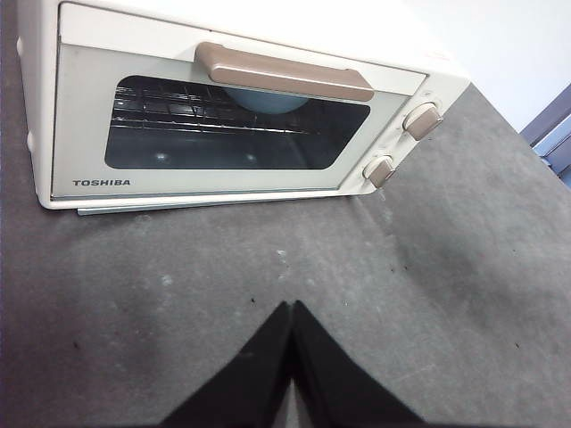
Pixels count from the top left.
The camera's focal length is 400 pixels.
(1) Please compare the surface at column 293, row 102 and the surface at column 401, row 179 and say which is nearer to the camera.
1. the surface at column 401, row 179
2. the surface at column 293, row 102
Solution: 2
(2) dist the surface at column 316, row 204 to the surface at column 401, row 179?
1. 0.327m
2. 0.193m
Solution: 2
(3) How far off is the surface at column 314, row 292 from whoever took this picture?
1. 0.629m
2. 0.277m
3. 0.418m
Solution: 3
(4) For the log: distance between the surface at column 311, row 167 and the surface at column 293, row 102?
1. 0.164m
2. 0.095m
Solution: 2
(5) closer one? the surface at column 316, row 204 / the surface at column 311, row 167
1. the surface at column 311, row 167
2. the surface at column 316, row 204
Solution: 1
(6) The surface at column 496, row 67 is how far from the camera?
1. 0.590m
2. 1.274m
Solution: 2
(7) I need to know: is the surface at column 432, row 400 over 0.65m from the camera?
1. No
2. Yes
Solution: 1
